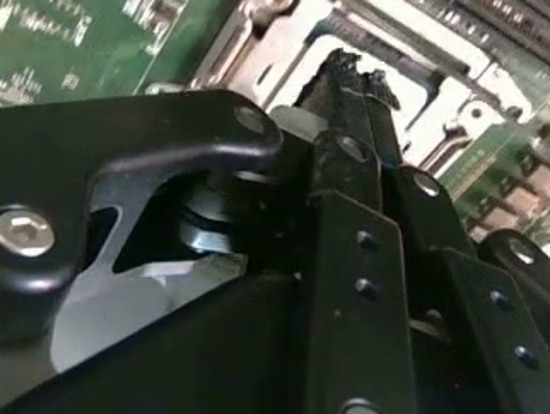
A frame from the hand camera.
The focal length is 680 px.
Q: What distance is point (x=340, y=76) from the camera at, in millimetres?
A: 146
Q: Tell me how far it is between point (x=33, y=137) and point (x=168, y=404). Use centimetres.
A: 3.8
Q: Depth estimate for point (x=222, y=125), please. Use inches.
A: 4.2
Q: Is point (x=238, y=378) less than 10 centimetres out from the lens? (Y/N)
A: Y
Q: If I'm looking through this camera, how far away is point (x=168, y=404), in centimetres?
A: 6.7
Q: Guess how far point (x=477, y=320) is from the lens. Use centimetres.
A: 8.7
